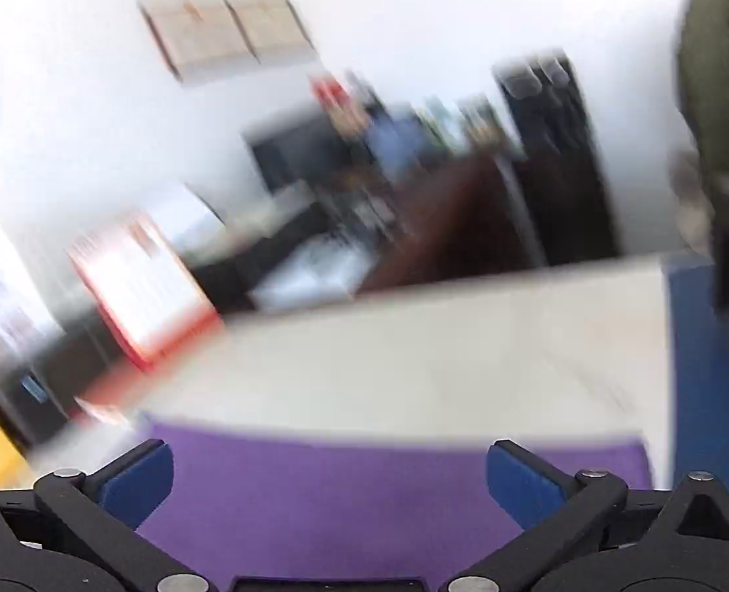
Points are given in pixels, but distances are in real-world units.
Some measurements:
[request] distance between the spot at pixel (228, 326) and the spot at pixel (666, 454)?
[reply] ~79.6 cm
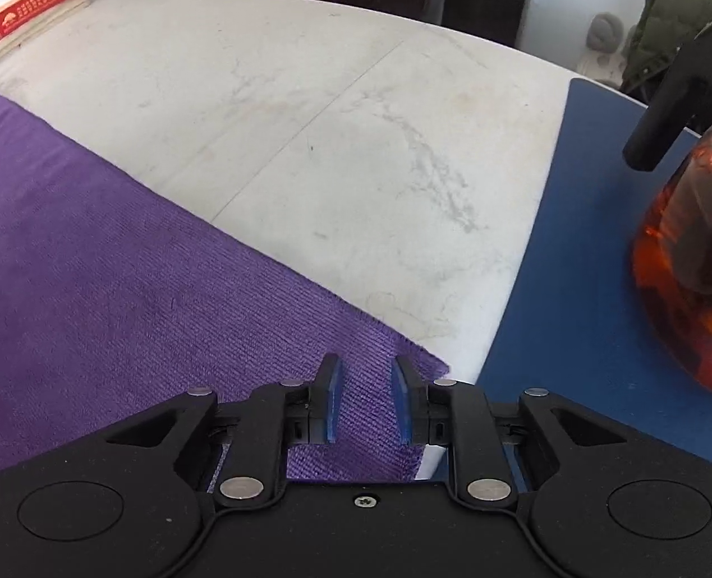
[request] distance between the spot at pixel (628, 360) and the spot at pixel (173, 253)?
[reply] ~23.7 cm
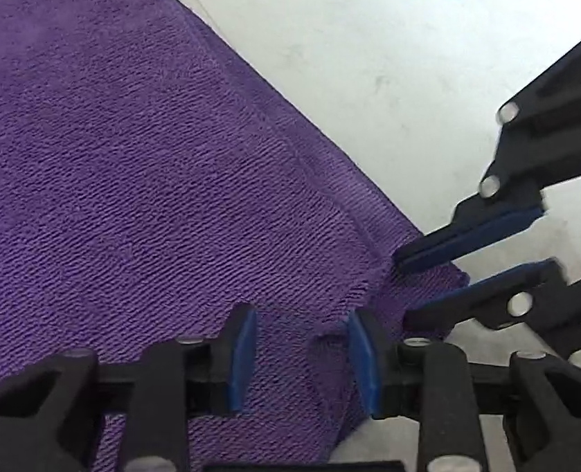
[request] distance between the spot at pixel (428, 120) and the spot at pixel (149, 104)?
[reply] ~13.3 cm
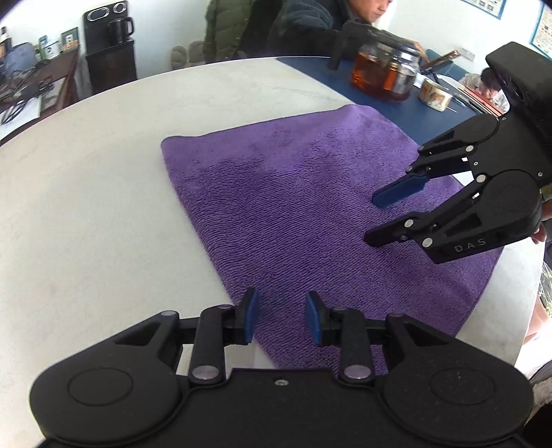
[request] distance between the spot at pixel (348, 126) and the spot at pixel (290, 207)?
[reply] ~16.3 cm
